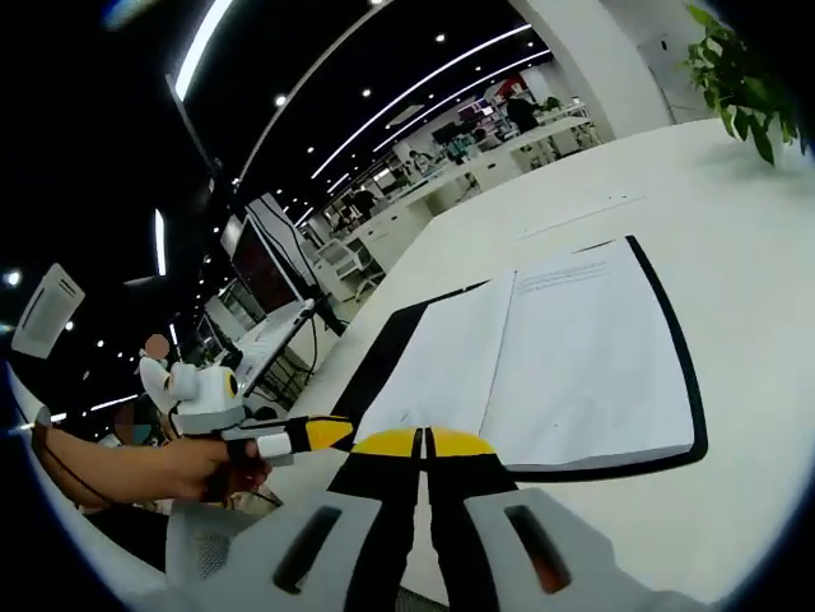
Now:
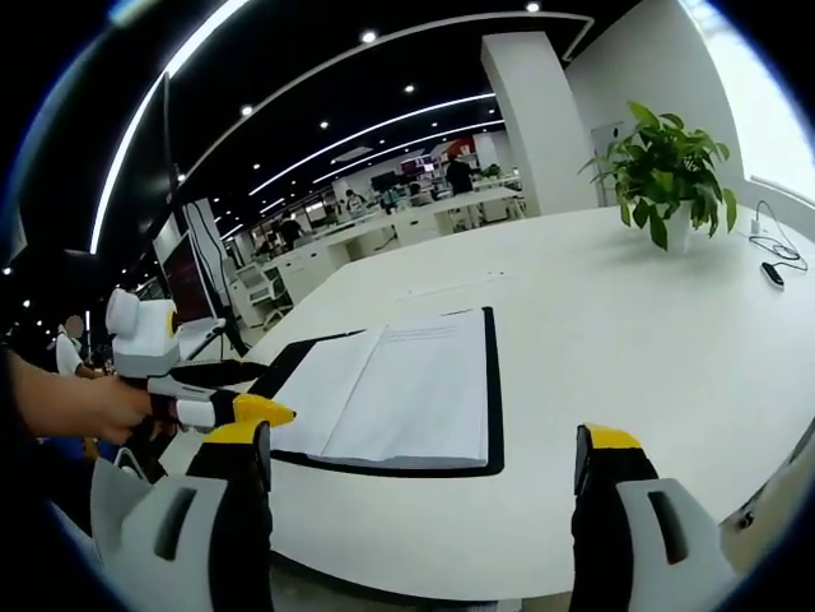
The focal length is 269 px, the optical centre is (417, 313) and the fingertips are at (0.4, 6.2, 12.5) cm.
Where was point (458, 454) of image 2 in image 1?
[664, 443]
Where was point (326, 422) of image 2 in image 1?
[473, 412]
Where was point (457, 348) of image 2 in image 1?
[615, 288]
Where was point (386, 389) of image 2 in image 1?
[545, 353]
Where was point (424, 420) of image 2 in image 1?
[609, 391]
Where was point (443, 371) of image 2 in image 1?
[613, 320]
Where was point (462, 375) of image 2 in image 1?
[638, 323]
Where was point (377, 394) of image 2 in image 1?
[535, 362]
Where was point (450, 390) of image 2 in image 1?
[631, 346]
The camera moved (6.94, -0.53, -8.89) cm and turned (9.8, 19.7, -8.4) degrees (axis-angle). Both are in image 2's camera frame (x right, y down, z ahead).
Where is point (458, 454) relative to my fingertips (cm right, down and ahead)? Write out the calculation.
In image 1: (664, 443)
Lens distortion: too large to triangulate
Depth ≈ 22.2 cm
Right of the camera ≈ 3.8 cm
Down from the camera ≈ 13.0 cm
From the fingertips = (right, down, depth) - fingertips = (3.8, 13.0, 22.2) - (0.4, 6.2, 12.5) = (3.4, 6.8, 9.7) cm
If I closed now, would that point be between the fingertips? no
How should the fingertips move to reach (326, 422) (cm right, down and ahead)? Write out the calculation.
In image 1: (473, 412)
Lens distortion: too large to triangulate
Depth ≈ 32.0 cm
Right of the camera ≈ -12.0 cm
Down from the camera ≈ 14.4 cm
From the fingertips = (right, down, depth) - fingertips = (-12.0, 14.4, 32.0) - (0.4, 6.2, 12.5) = (-12.4, 8.2, 19.5) cm
If I closed now, would that point be between the fingertips? no
